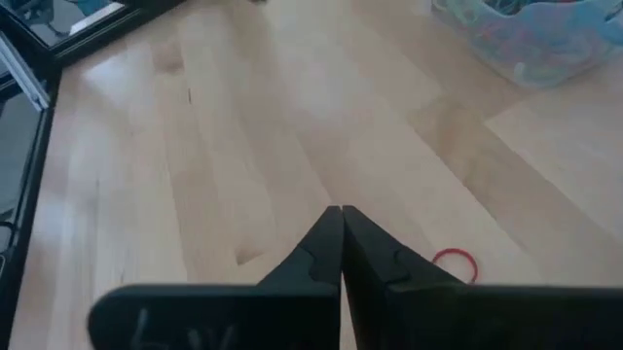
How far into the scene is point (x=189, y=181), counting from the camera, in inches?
13.0
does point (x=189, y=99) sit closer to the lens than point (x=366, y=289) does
No
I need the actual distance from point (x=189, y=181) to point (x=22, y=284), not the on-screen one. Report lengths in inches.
7.9
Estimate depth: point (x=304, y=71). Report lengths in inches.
14.6
